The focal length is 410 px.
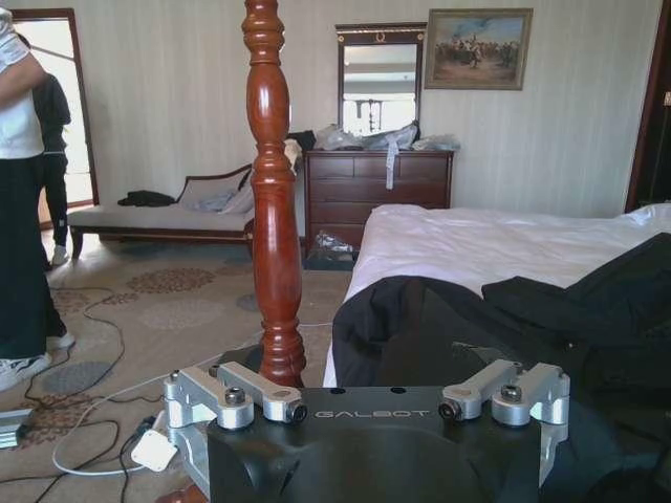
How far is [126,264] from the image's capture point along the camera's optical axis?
3.272m

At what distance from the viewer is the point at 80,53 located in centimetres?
380.7

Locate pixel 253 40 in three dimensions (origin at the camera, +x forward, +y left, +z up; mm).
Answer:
(708, 145, 373)

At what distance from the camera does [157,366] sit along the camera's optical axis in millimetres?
1747

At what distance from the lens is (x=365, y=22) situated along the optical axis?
348.4cm

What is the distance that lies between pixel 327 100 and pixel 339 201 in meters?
0.988

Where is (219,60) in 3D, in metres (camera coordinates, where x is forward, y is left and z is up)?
(3.683, 1.058, 1.761)

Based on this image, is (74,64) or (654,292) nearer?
(654,292)

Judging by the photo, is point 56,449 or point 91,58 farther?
point 91,58

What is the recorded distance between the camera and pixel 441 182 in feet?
10.678

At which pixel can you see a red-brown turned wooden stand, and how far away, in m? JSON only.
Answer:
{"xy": [271, 200], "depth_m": 0.778}

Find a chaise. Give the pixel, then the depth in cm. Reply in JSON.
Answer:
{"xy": [158, 215], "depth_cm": 333.1}

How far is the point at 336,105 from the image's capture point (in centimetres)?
366.4

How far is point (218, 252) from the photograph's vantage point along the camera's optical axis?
3671mm

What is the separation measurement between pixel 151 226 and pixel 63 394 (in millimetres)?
2007

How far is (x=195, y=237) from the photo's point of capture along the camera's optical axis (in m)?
3.323

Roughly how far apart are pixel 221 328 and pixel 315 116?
230.0 cm

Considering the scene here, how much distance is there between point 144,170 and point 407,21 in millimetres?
2766

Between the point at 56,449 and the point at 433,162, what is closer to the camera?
the point at 56,449

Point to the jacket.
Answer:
(493, 326)
